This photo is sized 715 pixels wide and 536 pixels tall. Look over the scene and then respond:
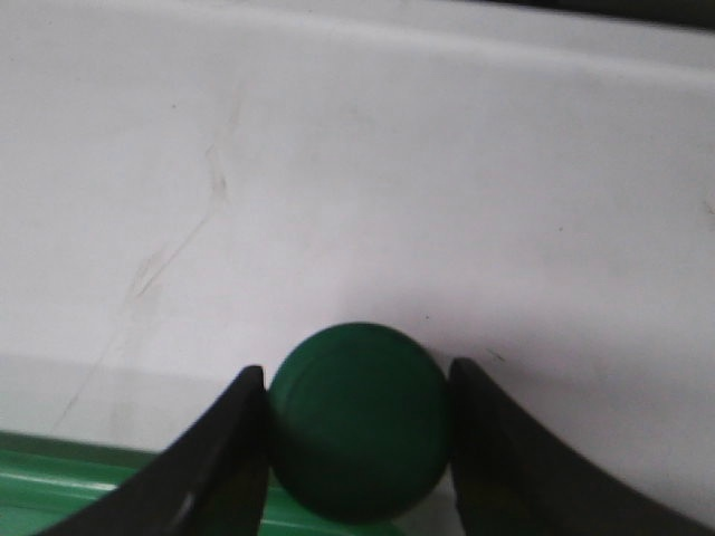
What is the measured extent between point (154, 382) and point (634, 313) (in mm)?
162

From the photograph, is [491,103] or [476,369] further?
[491,103]

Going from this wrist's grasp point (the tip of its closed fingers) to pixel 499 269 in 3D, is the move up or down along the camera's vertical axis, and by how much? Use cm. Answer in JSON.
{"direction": "up", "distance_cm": 2.7}

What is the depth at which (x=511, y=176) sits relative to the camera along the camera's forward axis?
0.198 metres

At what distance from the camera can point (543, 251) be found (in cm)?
19.2

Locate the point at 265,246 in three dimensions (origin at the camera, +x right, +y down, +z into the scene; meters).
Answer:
(-0.031, -0.003, 0.193)

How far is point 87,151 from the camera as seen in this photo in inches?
7.89

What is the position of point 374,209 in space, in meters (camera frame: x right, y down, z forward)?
(0.007, -0.016, 0.196)

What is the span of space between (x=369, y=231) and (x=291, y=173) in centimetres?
3.5

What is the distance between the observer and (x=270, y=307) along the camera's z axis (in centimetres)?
18.8

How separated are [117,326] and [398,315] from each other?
95mm

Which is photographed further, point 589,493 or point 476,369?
point 476,369

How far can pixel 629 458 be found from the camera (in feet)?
0.587

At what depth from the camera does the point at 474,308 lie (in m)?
0.188

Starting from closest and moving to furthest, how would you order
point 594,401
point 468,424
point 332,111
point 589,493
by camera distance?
point 589,493 → point 468,424 → point 594,401 → point 332,111

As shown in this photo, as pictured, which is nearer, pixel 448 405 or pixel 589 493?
pixel 589 493

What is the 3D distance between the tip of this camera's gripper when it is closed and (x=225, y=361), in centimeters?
8.2

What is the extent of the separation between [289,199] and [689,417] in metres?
0.152

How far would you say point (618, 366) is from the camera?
0.605ft

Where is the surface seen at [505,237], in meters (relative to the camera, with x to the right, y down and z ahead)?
(0.053, -0.006, 0.193)

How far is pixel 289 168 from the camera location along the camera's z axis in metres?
0.199

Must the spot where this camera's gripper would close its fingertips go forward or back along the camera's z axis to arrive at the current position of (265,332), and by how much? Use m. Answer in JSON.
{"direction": "forward", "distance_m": 0.070}

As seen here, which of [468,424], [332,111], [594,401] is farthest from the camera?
[332,111]

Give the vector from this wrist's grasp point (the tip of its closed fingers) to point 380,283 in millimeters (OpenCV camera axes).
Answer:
(6, -22, 74)

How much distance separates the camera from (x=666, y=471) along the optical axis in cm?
17.8

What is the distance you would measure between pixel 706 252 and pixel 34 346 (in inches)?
9.07

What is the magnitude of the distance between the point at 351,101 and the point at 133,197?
0.086 m
